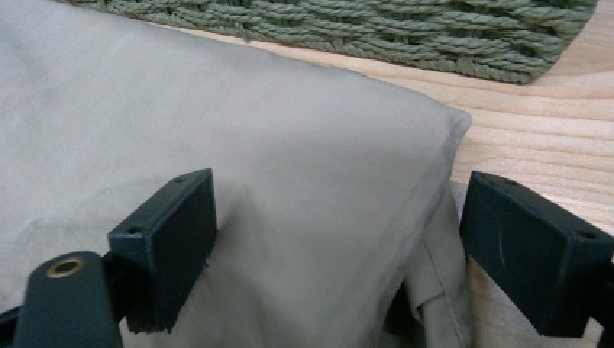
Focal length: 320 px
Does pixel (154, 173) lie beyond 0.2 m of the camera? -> No.
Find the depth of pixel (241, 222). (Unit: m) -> About 0.094 m.
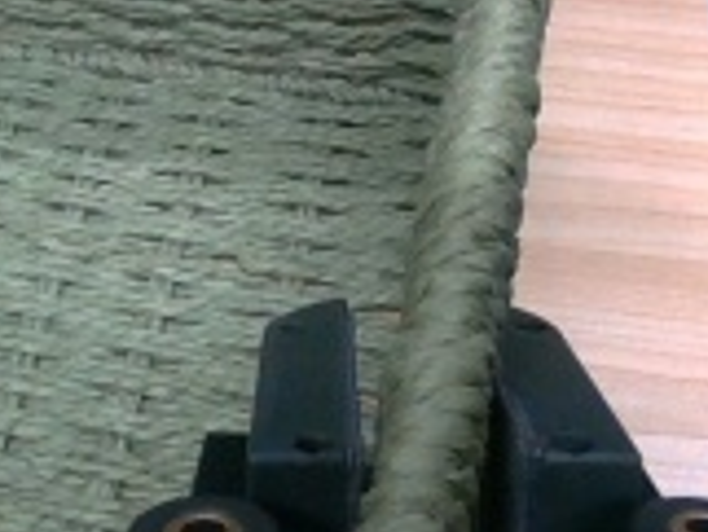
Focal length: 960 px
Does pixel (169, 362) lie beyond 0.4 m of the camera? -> No.
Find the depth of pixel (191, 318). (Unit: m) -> About 0.206 m.
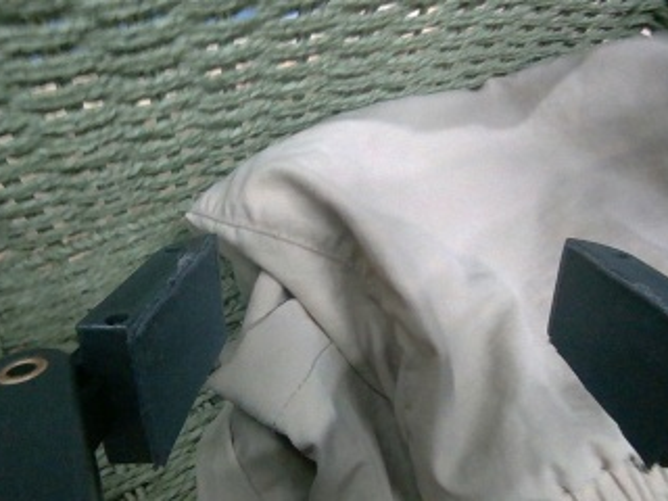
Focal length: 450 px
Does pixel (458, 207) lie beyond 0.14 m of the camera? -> Yes.
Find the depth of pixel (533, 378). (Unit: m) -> About 0.126 m.
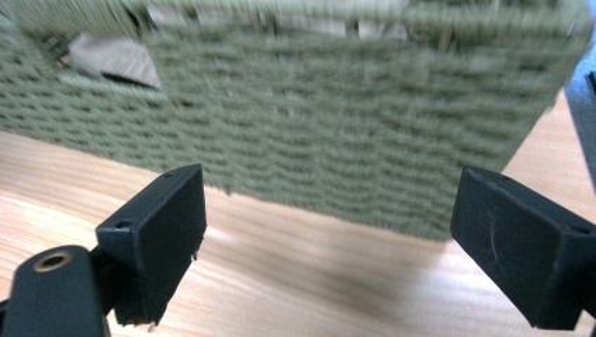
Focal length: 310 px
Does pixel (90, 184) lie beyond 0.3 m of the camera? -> No.
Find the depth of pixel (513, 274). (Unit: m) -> About 0.073 m.
